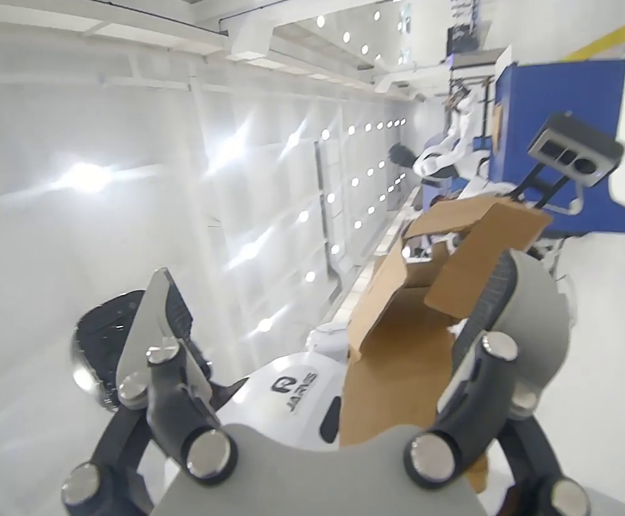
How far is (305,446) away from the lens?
13.49 inches

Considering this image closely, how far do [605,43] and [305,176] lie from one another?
4.85 metres

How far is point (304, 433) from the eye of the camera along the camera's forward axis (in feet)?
1.16

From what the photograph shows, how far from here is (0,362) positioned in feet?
9.67

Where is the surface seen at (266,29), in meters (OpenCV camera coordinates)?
(-0.693, -3.570, 4.572)

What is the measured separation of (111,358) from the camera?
45.7 centimetres

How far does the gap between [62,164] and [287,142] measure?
148.08 inches

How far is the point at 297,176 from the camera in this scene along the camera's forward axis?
242.88 inches

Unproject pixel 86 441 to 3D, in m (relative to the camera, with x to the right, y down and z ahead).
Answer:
(-2.670, 2.173, 3.459)

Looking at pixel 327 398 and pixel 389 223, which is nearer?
pixel 327 398

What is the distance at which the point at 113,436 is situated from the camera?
0.08m

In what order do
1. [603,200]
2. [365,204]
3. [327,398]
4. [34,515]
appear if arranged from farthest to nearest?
[365,204] → [34,515] → [603,200] → [327,398]

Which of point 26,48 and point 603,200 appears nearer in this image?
point 603,200

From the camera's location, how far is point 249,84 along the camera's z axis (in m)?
5.24

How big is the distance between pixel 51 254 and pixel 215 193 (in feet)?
7.56

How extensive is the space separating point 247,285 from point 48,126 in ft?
11.15

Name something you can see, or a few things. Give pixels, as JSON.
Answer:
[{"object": "carton", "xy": [402, 367]}]

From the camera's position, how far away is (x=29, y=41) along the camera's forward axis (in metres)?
3.03
